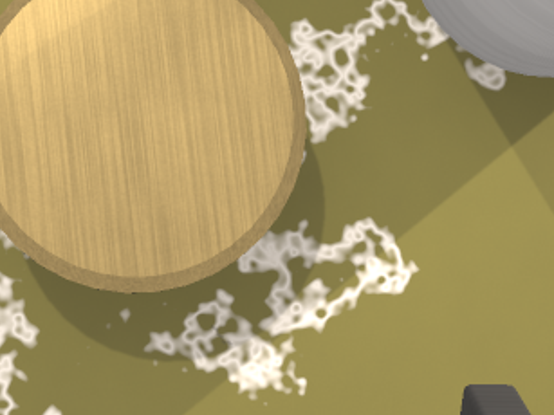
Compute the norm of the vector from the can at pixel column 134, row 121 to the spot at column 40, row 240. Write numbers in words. Thirty-six millimetres.
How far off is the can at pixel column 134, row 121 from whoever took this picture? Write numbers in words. Two hundred sixteen millimetres.
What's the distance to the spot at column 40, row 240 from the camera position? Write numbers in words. Two hundred eleven millimetres.
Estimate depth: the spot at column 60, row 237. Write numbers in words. Two hundred twelve millimetres.
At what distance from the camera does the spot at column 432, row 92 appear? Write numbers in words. Two hundred sixty-five millimetres.
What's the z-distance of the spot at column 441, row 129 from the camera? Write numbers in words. Two hundred sixty-five millimetres.
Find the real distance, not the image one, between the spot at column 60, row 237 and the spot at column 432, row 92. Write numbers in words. One hundred seventeen millimetres.
